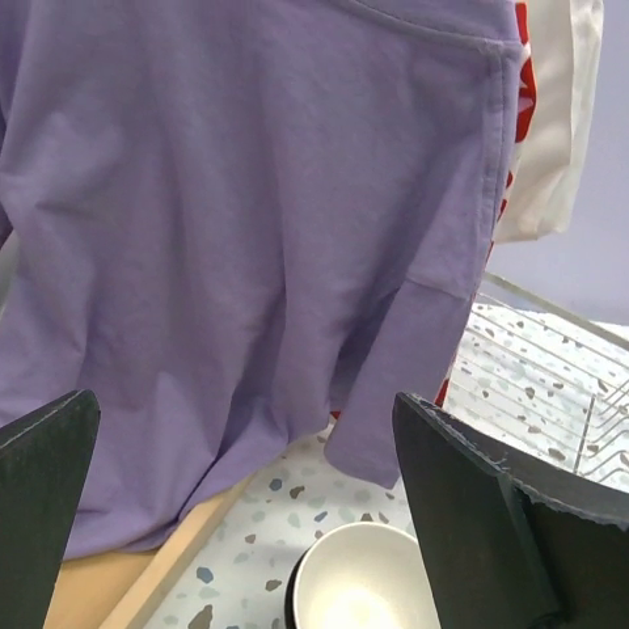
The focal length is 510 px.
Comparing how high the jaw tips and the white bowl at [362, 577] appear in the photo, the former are higher.
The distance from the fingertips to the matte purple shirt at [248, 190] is 21.8 cm.
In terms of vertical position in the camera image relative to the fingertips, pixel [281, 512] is further down.
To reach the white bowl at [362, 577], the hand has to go right.
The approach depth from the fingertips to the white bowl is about 3.0 cm.
